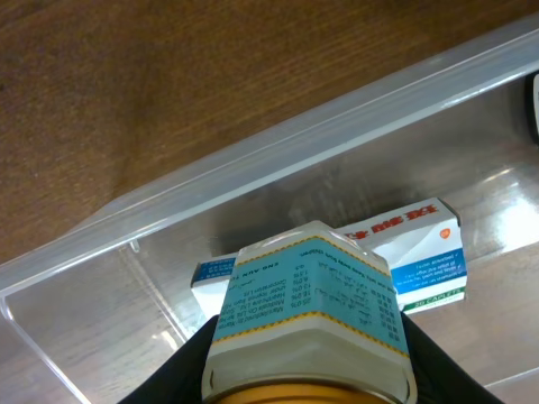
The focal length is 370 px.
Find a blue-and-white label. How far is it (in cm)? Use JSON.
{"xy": [309, 279], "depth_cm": 7.6}
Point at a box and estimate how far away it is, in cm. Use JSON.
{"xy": [412, 235], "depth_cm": 15.7}
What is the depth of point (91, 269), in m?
0.195
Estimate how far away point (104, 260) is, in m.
0.194
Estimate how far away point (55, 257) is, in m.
0.192
